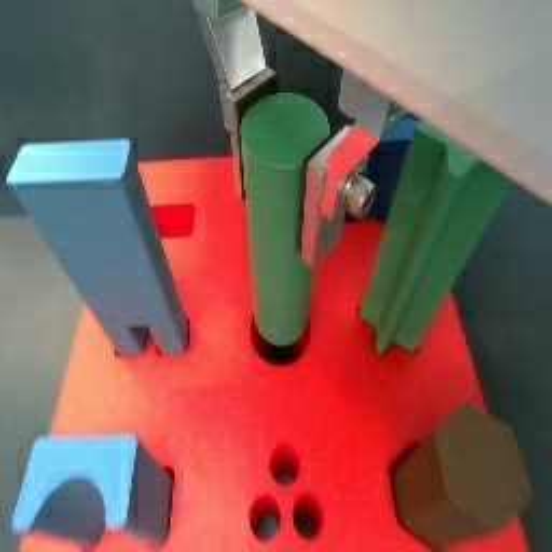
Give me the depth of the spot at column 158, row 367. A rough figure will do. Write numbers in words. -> Nineteen centimetres
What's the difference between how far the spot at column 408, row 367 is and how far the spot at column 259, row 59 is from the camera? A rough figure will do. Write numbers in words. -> Five centimetres
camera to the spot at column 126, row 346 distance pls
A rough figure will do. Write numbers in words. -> Eighteen centimetres
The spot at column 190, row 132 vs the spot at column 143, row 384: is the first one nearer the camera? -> No
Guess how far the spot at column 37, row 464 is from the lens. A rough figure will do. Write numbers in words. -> Twelve centimetres
